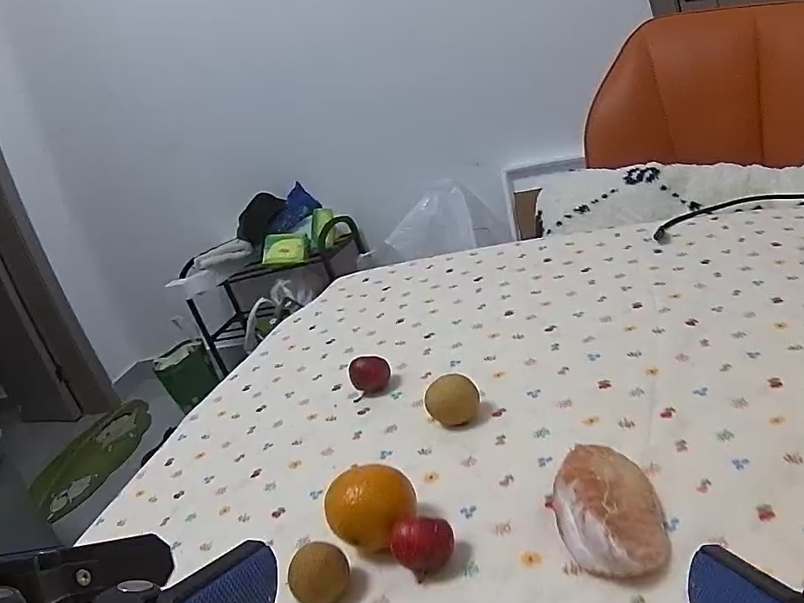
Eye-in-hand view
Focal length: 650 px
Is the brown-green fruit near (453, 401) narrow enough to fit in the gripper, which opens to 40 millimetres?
yep
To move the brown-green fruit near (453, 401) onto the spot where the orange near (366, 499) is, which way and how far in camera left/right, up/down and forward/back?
left: 32 millimetres; down: 38 millimetres; back: 70 millimetres
